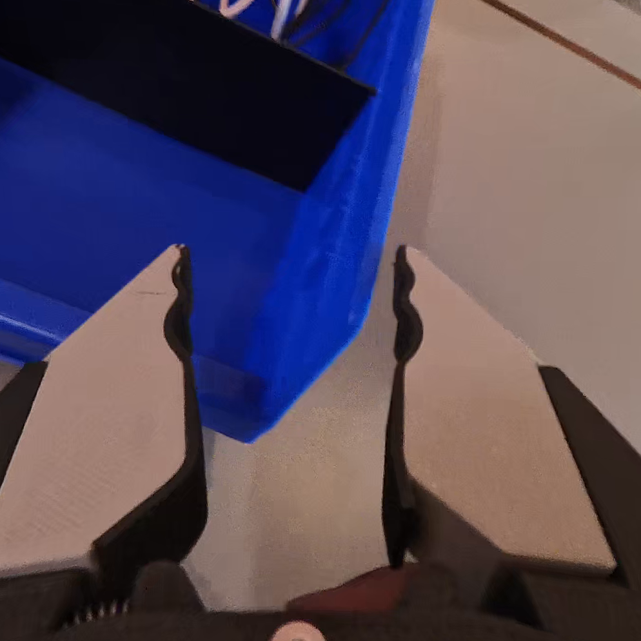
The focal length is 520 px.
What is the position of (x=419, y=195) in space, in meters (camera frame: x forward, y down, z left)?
(0.324, -0.079, -0.061)

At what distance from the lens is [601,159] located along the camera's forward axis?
421 millimetres

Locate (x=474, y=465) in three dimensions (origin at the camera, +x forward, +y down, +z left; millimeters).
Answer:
(76, 20, -22)

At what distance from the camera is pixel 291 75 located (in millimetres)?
220

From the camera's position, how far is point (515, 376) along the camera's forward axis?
9.2cm

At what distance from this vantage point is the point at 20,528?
0.064 metres

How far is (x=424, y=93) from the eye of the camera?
0.378 meters

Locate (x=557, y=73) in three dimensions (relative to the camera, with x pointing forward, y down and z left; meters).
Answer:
(0.465, -0.222, -0.210)

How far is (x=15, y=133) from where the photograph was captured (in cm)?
23.4

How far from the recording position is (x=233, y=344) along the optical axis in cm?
23.1

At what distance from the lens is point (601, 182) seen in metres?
0.405

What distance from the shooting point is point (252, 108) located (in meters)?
0.239
